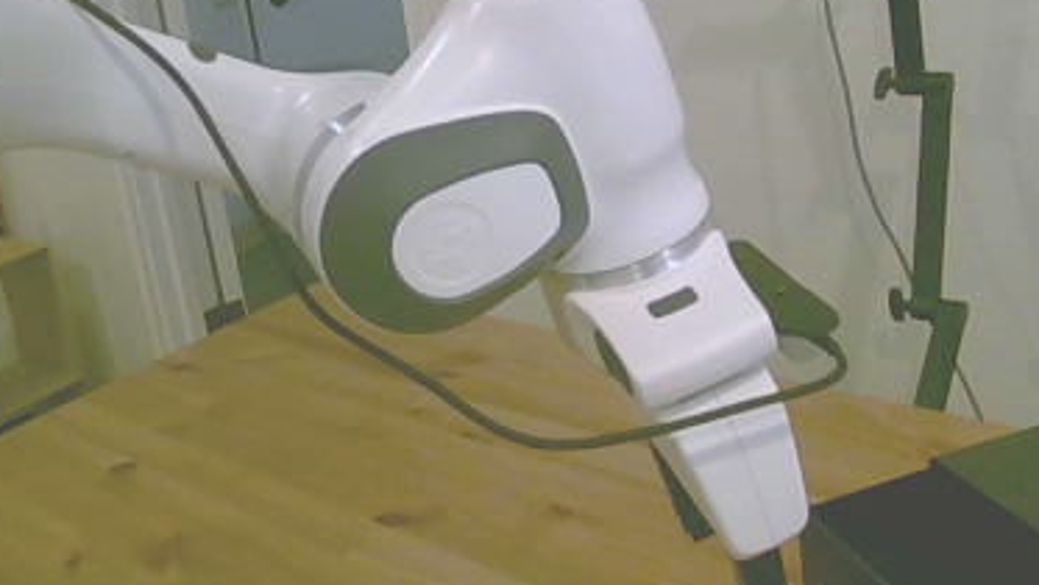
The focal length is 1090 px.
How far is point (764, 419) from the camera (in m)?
0.445
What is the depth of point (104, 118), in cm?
48.0
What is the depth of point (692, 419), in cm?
44.5
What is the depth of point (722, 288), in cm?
46.4
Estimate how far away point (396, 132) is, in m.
0.428
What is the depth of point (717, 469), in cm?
44.3
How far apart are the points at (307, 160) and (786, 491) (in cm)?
24.2
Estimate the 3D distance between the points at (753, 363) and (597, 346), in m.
0.069
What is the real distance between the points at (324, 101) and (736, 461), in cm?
23.9
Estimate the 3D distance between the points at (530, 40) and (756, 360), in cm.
15.9
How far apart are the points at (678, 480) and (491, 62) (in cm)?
29.2
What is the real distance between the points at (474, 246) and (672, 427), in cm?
11.1
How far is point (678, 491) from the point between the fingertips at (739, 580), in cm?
5.5
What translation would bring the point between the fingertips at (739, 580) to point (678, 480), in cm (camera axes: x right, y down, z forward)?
-2.9, -4.7, 2.3
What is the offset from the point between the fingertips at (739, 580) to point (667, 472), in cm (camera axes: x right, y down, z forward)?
-3.5, -5.2, 2.0
